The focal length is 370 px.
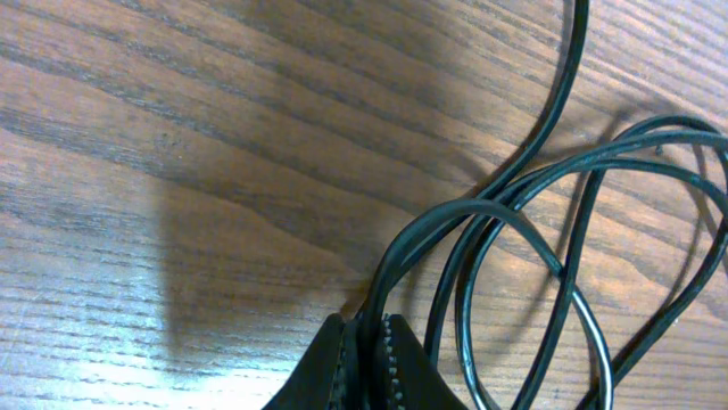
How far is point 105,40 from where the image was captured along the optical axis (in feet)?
0.303

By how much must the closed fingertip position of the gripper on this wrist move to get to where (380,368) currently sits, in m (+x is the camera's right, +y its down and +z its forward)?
(0.004, 0.002, -0.014)

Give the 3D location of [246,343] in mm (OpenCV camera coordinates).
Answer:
(-35, 40, 107)

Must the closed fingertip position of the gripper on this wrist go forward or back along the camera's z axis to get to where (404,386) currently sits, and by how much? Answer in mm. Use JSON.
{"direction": "back", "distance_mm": 33}

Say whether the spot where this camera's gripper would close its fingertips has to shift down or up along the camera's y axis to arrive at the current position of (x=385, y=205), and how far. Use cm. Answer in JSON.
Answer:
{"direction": "up", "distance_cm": 3.4}

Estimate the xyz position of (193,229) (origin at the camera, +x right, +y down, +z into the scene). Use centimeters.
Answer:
(-4.8, 0.7, 10.1)

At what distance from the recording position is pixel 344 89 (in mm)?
112

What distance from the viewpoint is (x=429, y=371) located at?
0.066 m

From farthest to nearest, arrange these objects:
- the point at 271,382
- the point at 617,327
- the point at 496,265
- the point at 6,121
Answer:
the point at 617,327 > the point at 496,265 > the point at 271,382 > the point at 6,121

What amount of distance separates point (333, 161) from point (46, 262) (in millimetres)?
78

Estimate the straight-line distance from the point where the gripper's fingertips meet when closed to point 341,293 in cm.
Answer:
2.2

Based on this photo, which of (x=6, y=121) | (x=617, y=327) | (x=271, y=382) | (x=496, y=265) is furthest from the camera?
(x=617, y=327)

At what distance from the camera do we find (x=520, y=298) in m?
0.135

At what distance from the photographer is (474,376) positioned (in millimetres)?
127

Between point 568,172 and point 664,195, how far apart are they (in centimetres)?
5.9

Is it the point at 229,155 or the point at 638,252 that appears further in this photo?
the point at 638,252

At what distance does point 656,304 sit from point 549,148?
0.089m

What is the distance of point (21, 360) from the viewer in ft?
0.297

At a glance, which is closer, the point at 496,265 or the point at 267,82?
the point at 267,82

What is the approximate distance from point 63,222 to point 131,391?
0.157 feet

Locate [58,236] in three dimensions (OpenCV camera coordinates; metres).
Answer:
(-0.077, 0.008, 0.092)

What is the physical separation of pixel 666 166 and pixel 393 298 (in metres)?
0.125

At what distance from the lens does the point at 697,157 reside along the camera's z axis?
0.160 m

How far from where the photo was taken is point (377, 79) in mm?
115

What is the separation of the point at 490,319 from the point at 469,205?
1.75 inches

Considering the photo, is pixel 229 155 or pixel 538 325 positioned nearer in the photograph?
pixel 229 155

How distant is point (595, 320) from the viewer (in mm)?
143
